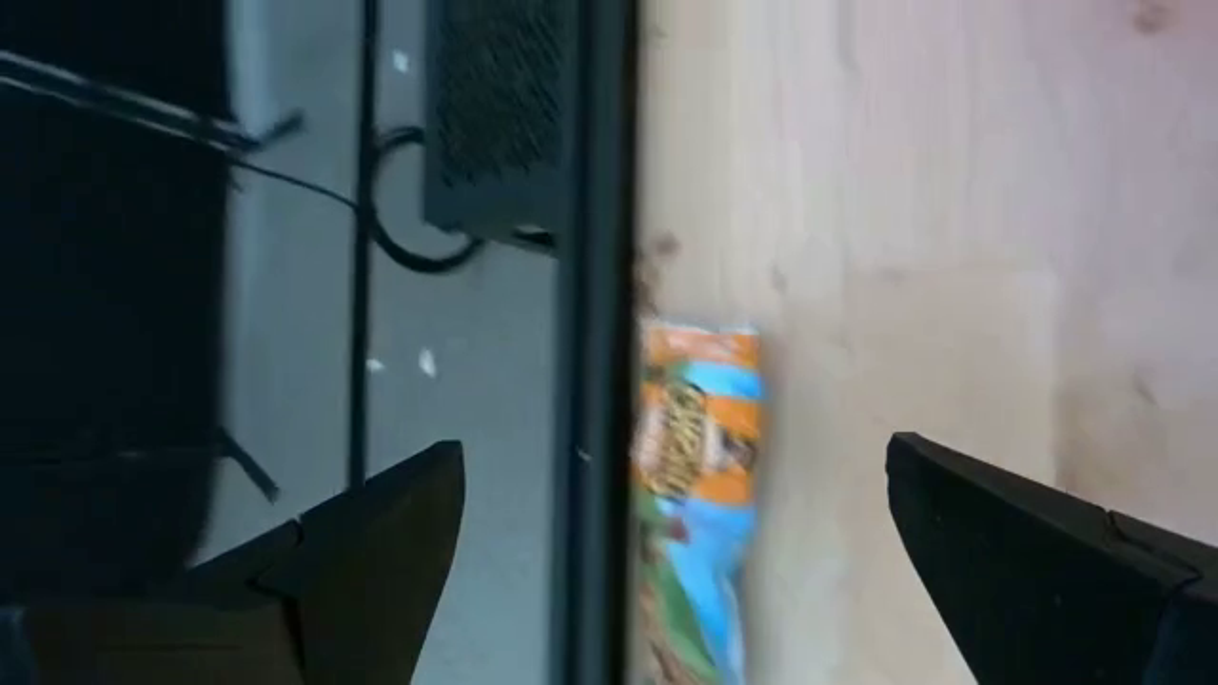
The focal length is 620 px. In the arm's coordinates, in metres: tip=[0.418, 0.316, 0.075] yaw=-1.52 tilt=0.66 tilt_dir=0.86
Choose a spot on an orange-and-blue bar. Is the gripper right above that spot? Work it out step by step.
Orange-and-blue bar: pixel (695, 457)
Where the gripper would land: (767, 439)
Offset right in the image ≈ -0.017 m
Offset up in the image ≈ -0.005 m
Image right, in the arm's axes = (cos(yaw), sin(yaw)) = (cos(-1.52), sin(-1.52)) = (0.051, -0.999)
Image up, in the arm's axes = (-sin(yaw), cos(yaw)) = (0.999, 0.051)
Move = offset right × image right + offset up × image up = -0.017 × (0.051, -0.999) + (-0.005) × (0.999, 0.051) = (-0.006, 0.017) m
Goal = tip + move = (0.418, 0.316) + (-0.006, 0.017) = (0.412, 0.333) m
Distance to move = √((-0.006)² + 0.017²) = 0.018 m
Lined up (within 0.02 m)? 0.018 < 0.02, so yes
